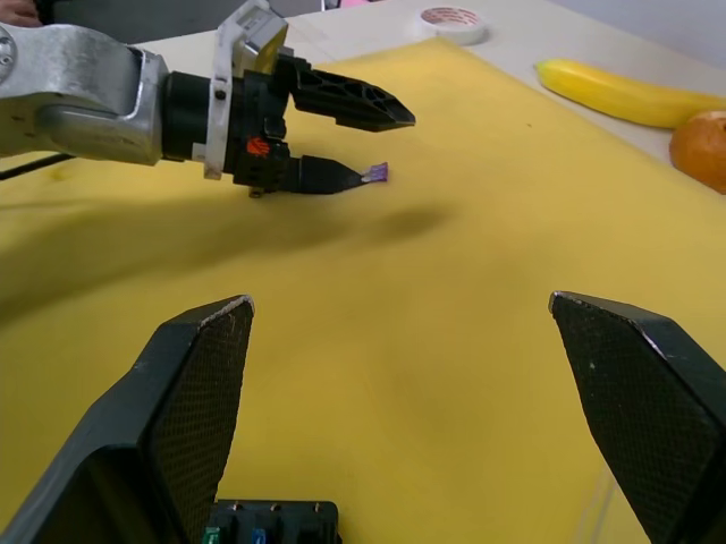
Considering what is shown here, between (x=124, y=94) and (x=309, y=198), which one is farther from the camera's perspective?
(x=309, y=198)

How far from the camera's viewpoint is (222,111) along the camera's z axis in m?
0.238

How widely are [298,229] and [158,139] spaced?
9.3cm

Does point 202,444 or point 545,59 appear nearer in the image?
point 202,444

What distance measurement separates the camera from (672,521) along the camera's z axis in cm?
6.5

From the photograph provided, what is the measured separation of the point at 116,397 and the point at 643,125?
1.767ft

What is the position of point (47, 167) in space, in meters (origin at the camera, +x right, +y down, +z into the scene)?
(-0.228, -0.075, 0.319)

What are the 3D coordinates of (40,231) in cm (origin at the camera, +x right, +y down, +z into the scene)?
(-19.7, -2.4, 27.0)

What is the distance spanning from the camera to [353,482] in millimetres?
179

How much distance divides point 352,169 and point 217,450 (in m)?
0.264

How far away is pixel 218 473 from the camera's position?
0.080 meters

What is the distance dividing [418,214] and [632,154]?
8.50 inches

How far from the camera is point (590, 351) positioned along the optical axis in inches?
3.47

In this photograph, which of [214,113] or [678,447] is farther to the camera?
[214,113]

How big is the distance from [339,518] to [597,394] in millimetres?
123

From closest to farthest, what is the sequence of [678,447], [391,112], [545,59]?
[678,447] → [391,112] → [545,59]

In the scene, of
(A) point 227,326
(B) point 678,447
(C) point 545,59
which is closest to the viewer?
(B) point 678,447

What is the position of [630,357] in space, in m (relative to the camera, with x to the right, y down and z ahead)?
(0.045, 0.014, 0.075)

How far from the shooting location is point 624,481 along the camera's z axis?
0.077 m

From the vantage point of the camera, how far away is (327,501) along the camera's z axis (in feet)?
0.528

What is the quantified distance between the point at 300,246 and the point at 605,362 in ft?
0.682

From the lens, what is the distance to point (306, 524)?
15.2 centimetres

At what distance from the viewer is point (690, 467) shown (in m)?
0.062
